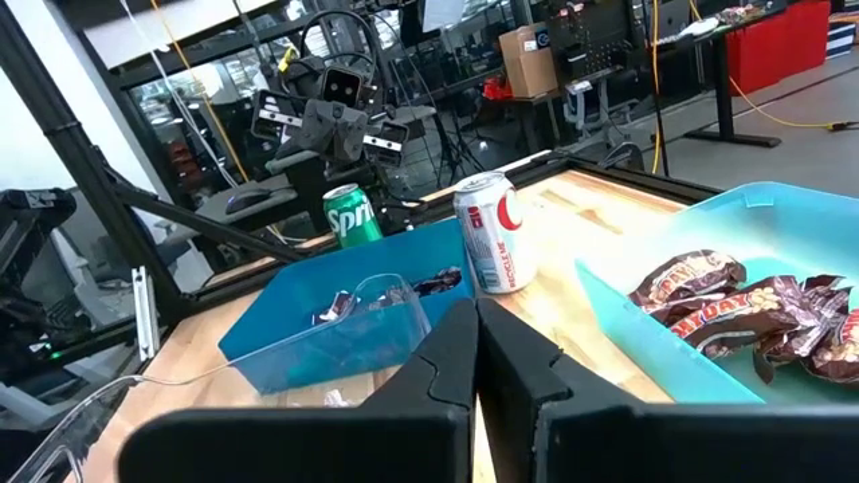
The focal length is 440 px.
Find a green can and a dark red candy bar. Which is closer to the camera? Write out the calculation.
Green can: at (346, 207), depth: about 61.7 cm
Dark red candy bar: at (702, 273), depth: about 34.9 cm
Compare the depths: 34.9 < 61.7
Closer: dark red candy bar
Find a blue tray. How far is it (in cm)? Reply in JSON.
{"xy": [783, 227], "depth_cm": 36.2}
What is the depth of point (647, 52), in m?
2.421
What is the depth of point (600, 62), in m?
2.390
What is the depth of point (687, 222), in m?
0.371
